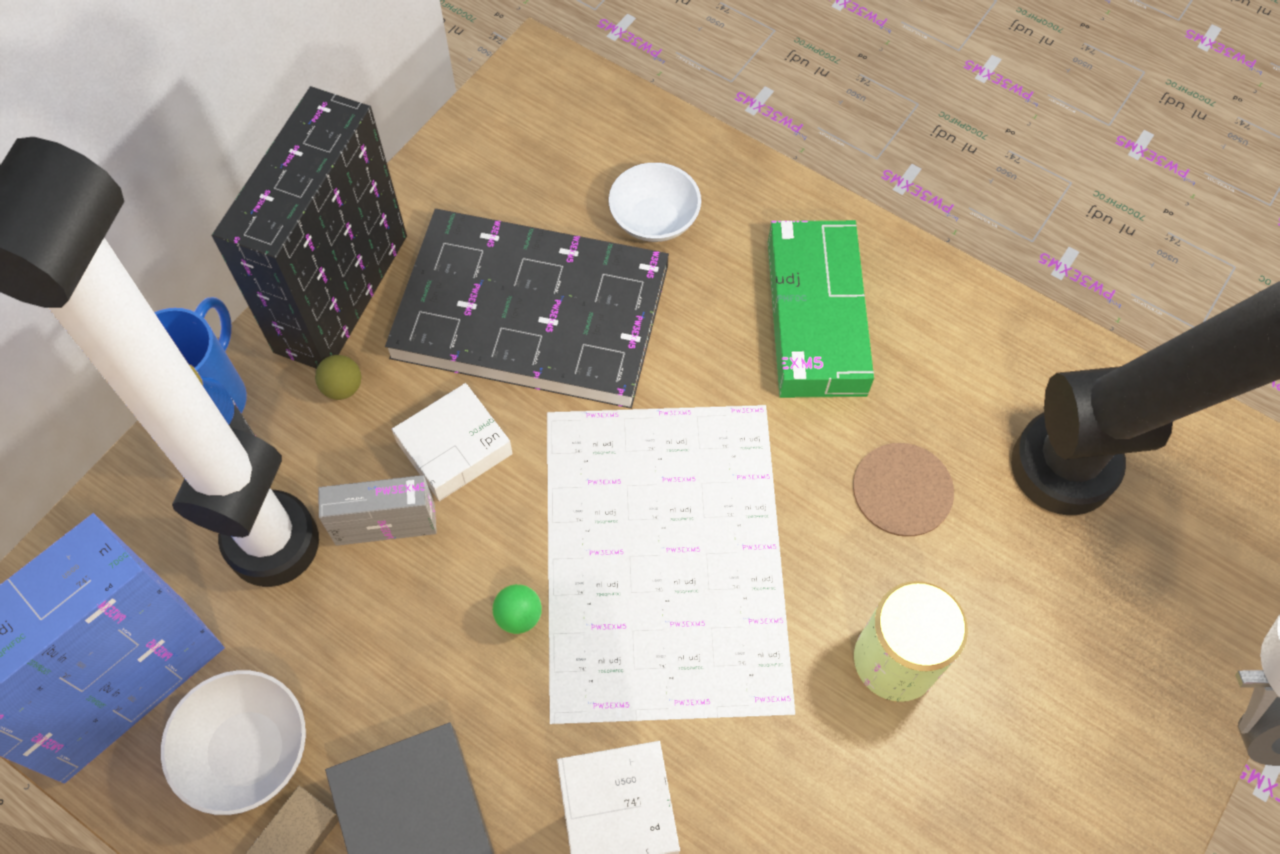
I want to know how far the box at <819, 309> is from the can at <910, 641>. Measure in cm. -> 35.8
I want to know how far the ball at <338, 377> is from the spot at <394, 137>. Measure in cm. -> 54.1
I want to know how far the spot at <62, 543> is from the spot at <702, 656>. Measure in cm. -> 52.2
I want to know how far the spot at <1074, 104> is from the spot at <849, 312>. Measure in cm. -> 158.1
I want to know how far the spot at <653, 188> is from the spot at <212, 303>. Measure in cm. -> 45.5
